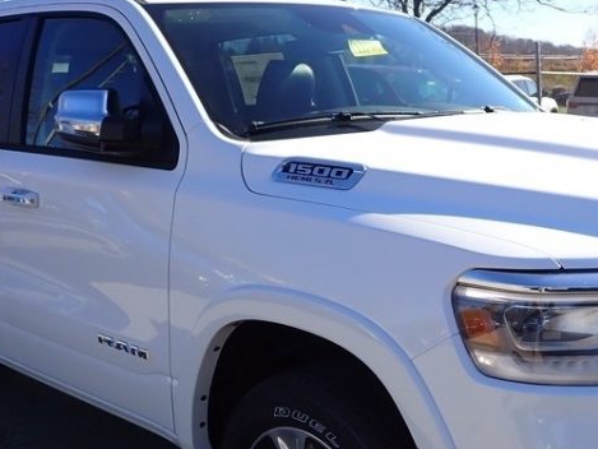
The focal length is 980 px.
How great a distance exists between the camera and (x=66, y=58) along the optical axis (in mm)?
4018

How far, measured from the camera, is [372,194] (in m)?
2.68

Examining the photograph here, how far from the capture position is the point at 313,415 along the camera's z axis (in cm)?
267

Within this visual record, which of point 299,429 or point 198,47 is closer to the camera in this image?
point 299,429

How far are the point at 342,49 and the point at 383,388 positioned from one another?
1728 mm

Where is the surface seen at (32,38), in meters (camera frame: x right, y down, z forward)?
(-1.12, -0.78, 4.24)

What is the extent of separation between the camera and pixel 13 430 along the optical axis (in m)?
4.90

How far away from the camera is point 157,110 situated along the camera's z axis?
341 centimetres

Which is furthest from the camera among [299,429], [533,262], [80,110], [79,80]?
[79,80]

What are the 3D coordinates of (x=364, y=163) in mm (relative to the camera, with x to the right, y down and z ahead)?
(187, -172, 2824)

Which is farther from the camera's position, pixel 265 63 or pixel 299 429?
pixel 265 63

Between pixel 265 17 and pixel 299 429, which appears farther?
pixel 265 17

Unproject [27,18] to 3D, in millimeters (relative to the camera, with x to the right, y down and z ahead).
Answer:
(-1161, -876, 4325)

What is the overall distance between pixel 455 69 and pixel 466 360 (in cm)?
225

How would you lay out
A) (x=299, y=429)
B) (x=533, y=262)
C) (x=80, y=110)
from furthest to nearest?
(x=80, y=110) > (x=299, y=429) > (x=533, y=262)

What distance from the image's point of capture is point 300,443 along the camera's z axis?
2803 mm

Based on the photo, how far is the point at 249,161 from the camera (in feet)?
9.99

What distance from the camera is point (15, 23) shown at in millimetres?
4417

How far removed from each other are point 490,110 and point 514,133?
693 millimetres

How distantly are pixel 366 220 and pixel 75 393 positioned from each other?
184 cm

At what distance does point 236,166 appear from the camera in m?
3.07

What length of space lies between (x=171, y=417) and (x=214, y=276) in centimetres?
62
